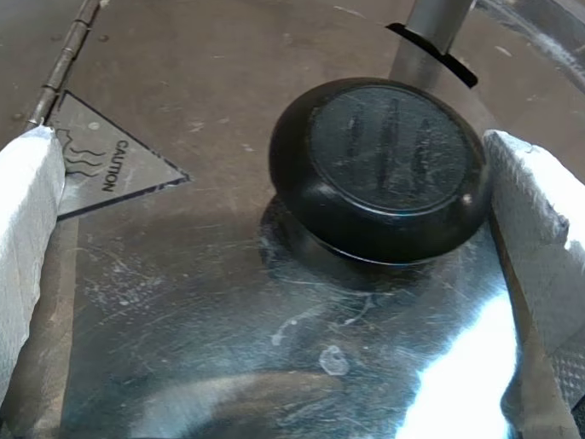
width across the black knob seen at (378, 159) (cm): 4.2
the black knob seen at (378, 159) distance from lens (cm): 10.6
